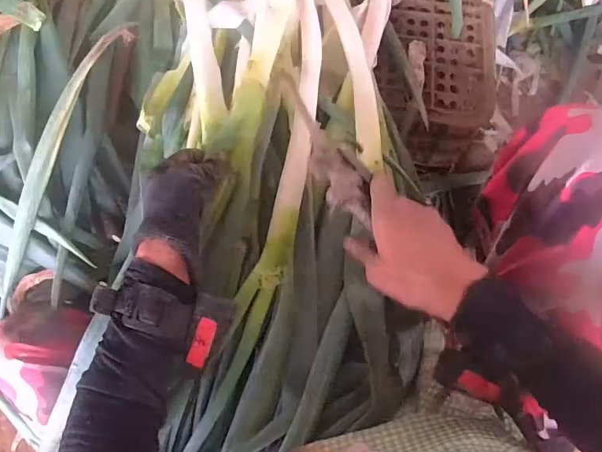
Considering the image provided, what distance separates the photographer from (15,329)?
0.455m

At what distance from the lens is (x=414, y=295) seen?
0.356 m

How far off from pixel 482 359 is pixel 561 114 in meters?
0.236

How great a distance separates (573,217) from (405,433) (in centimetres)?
23.4

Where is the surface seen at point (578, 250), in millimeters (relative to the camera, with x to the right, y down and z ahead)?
(237, 21, 364)

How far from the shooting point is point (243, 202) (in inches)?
18.73

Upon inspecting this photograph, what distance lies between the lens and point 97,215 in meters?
0.593

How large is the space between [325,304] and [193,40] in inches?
13.27

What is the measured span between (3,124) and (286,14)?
35.8 cm

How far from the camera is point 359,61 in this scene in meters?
0.528

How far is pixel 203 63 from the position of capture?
20.80 inches

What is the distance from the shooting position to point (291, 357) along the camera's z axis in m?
0.432

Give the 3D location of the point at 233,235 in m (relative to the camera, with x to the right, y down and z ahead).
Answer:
(-0.066, 0.010, 0.470)

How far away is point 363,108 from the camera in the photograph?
20.39 inches

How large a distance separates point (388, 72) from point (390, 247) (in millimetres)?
342

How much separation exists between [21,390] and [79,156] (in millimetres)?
275

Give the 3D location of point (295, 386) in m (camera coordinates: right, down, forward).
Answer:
(-0.005, 0.145, 0.420)

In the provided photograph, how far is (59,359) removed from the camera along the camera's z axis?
0.459 meters
